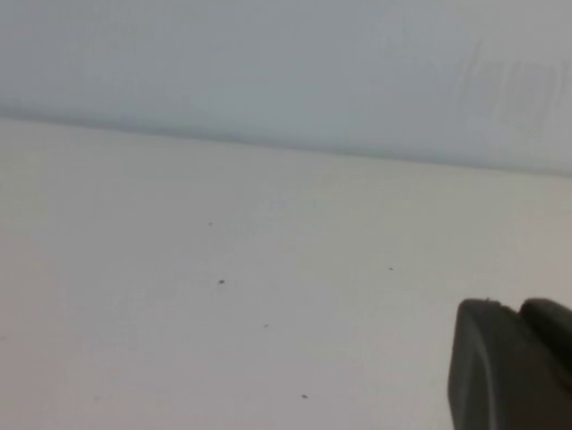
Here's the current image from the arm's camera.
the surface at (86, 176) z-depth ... 22 inches.
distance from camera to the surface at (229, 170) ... 23 inches.
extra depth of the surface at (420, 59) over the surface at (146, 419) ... 11 inches.
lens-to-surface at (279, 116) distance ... 24 inches.
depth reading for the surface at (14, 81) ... 23 inches.
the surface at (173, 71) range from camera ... 23 inches.
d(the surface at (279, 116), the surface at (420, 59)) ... 5 inches.
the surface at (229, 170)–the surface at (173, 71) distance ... 4 inches.
